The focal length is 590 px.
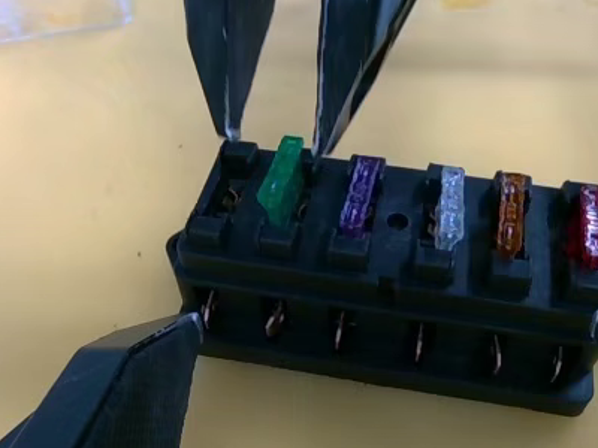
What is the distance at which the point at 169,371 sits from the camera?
0.293 feet

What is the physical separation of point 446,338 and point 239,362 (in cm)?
4.9

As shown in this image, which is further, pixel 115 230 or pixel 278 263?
pixel 115 230

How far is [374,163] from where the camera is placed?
0.426 feet

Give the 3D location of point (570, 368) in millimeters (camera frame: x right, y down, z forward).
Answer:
(57, 30, 119)

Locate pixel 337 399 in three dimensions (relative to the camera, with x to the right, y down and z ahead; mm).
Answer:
(8, 40, 131)

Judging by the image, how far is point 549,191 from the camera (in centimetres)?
13.3

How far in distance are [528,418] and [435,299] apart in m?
0.036

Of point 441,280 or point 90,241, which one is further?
point 90,241

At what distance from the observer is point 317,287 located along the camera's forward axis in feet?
0.402

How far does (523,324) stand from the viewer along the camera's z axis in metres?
0.116

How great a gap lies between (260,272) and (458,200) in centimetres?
4.3

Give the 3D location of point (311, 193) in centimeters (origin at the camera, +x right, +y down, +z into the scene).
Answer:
(0.3, -0.7, 13.4)

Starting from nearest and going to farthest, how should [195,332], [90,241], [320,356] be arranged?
1. [195,332]
2. [320,356]
3. [90,241]

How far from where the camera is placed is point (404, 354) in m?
0.128

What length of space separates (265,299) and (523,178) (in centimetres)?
6.1

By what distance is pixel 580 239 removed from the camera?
11.6 centimetres

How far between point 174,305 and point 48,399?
83mm

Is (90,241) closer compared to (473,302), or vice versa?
(473,302)

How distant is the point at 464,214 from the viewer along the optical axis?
0.425 feet

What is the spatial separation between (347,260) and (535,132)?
9.9 centimetres

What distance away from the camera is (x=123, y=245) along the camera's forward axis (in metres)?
0.165

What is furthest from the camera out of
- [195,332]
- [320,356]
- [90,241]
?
[90,241]
